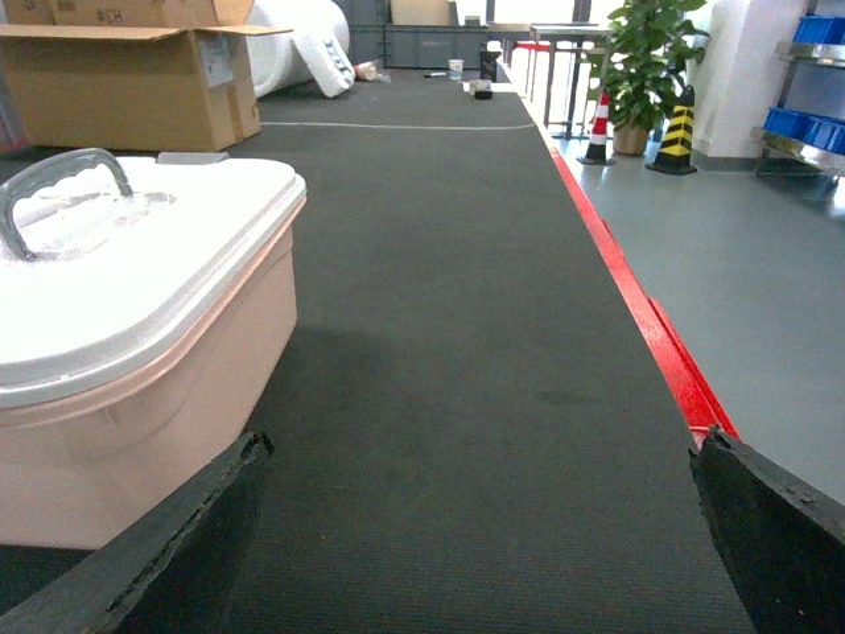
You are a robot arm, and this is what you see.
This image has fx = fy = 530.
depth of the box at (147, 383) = 240 mm
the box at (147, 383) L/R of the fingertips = Left
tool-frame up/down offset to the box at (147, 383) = Down by 72 mm
